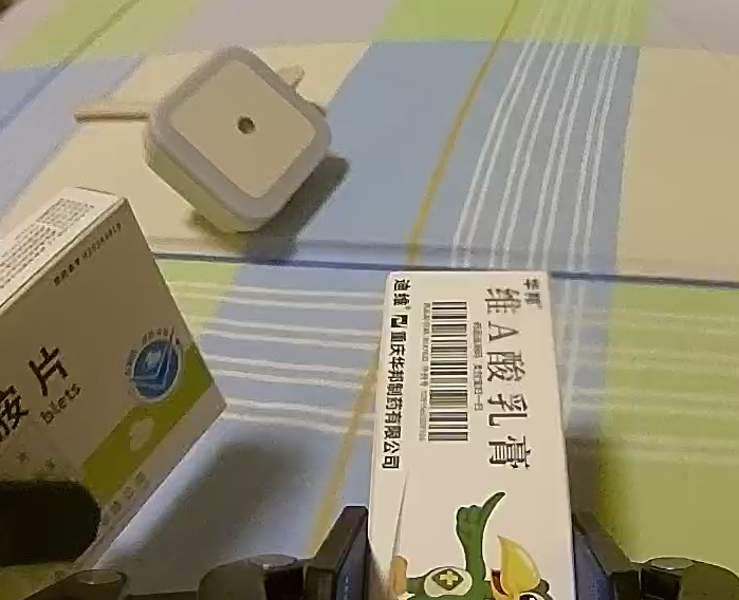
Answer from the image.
* **closest between the point at (363, 35) and the point at (119, 282):** the point at (119, 282)
* **nearer to lens (the point at (562, 39) / the point at (21, 348)):** the point at (21, 348)
* **the point at (544, 258) range from camera:** 28.2 cm
* **camera-to-point at (433, 427) distance:** 14.2 cm
* **the point at (332, 149) range from camera:** 35.5 cm
* **the point at (119, 282) to the point at (332, 149) dist:** 19.2 cm
